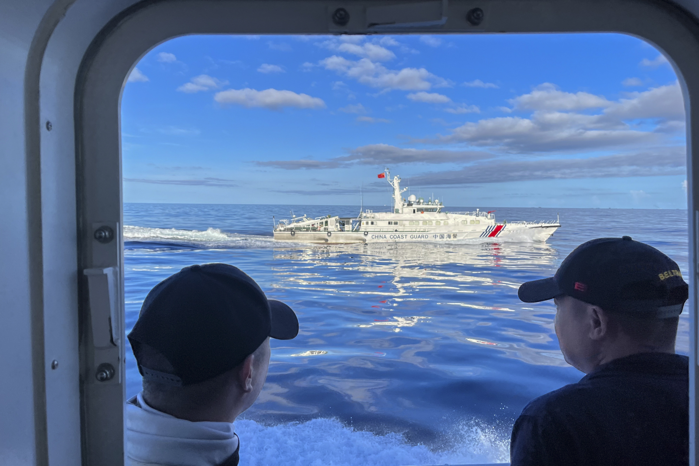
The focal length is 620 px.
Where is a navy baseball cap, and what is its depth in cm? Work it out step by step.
Pixel: (207, 322)
Edge pixels: (129, 341), (289, 307)
Size in the image = √((289 - 129)² + (341 - 307)²) = 164 px
Real size ≈ 24.2 cm
Depth = focal length · real size / size in the image = 620 · 24.2 / 164 = 91.5 cm
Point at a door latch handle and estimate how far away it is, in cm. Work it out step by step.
Pixel: (104, 305)
Edge pixels: (101, 268), (107, 346)
Size in the image = √((107 - 101)² + (346 - 268)²) = 78 px
Real size ≈ 11.7 cm
Depth = focal length · real size / size in the image = 620 · 11.7 / 78 = 93.0 cm
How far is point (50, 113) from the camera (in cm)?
91.5
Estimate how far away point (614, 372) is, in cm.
93.1
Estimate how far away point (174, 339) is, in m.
0.92
